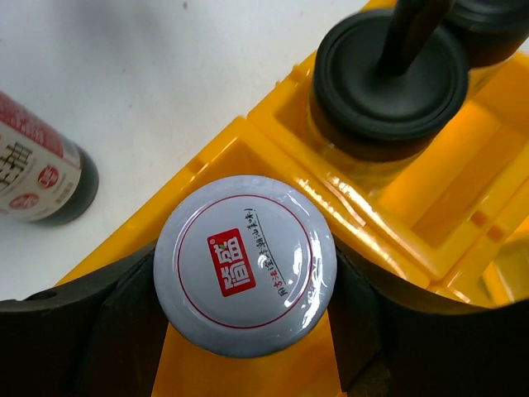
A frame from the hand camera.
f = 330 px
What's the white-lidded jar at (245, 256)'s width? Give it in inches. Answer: 2.3
